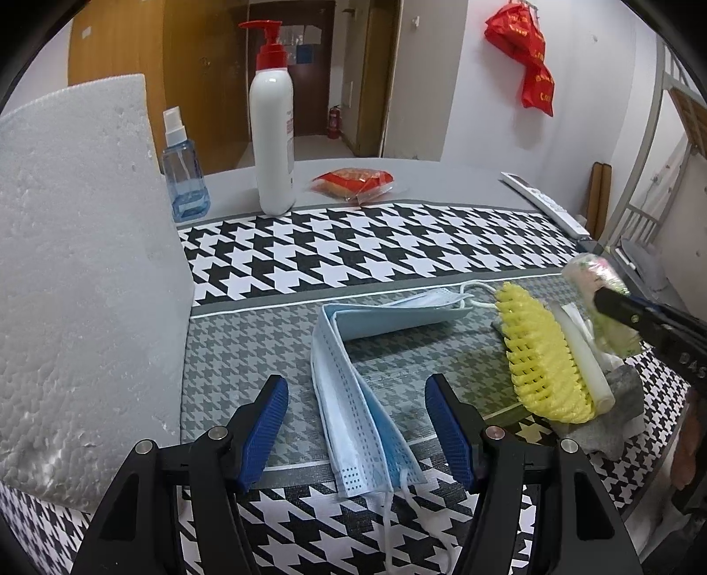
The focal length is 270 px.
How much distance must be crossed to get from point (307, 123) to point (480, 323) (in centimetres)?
375.6

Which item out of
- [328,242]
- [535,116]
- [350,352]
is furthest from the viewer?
[535,116]

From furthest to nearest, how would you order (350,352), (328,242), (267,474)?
(328,242), (350,352), (267,474)

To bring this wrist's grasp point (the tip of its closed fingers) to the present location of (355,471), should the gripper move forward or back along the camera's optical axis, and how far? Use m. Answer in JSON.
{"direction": "back", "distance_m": 0.032}

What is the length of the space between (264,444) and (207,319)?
0.377 ft

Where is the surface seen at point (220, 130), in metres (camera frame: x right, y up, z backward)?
(-1.060, 1.390, -1.599)

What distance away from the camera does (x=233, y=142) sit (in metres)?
2.053

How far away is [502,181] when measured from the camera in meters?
0.401

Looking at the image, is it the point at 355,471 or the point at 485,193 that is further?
the point at 485,193

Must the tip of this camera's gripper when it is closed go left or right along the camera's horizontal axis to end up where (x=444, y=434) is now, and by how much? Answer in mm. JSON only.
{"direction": "right", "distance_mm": 33}

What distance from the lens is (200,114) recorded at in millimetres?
1138

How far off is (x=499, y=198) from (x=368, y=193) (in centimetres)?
21.5

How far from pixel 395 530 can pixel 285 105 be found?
298 mm

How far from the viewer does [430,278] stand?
0.207 m

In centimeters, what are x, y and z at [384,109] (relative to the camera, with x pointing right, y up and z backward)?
(26.7, 186.8, -205.7)

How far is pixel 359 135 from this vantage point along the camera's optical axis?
229.3 cm

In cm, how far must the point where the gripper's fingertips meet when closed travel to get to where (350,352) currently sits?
3.0

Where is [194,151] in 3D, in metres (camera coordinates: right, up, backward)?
(-0.169, 0.164, -0.213)

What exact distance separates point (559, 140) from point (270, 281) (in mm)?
1835

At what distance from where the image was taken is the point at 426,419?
134mm

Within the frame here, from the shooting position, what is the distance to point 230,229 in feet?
0.776

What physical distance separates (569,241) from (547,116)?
1392 mm

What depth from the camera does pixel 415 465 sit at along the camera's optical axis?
0.094m

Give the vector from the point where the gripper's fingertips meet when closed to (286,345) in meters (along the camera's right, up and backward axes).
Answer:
(-0.042, 0.012, -0.029)

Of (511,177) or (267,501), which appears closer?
(267,501)

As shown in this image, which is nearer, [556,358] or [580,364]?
[556,358]

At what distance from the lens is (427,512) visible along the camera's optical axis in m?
0.100
